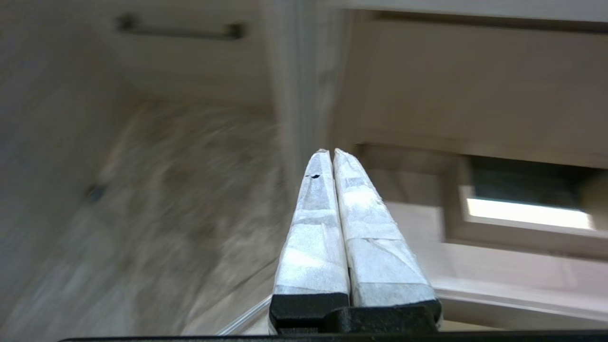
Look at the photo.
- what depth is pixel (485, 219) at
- About 70.8 centimetres.
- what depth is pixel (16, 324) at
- About 85.1 centimetres.
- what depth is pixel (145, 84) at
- About 127.8 centimetres.
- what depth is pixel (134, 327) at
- About 85.7 centimetres.
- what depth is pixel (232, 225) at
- About 102.9 centimetres.
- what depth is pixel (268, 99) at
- About 126.6 centimetres.
